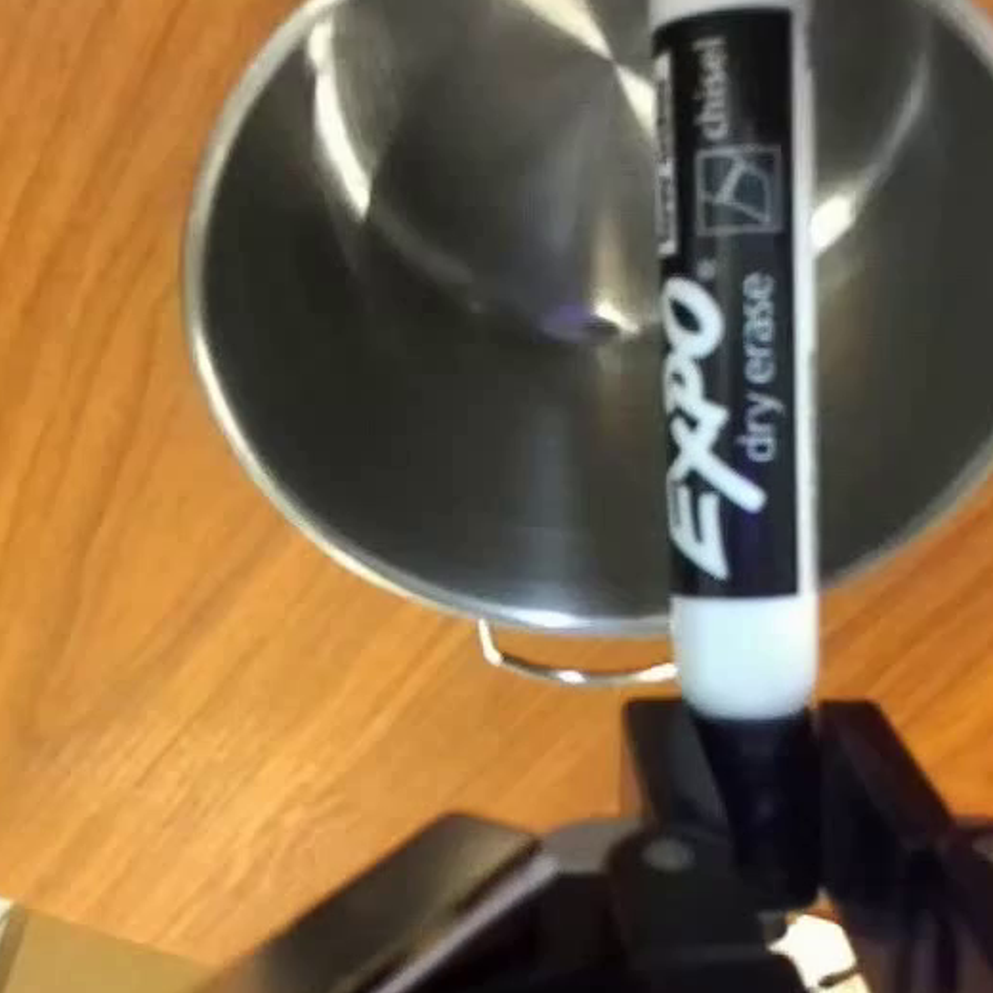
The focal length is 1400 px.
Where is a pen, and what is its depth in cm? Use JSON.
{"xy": [738, 331], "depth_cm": 14.5}
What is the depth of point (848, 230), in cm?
21.0
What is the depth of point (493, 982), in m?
0.12
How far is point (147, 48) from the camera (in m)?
0.20
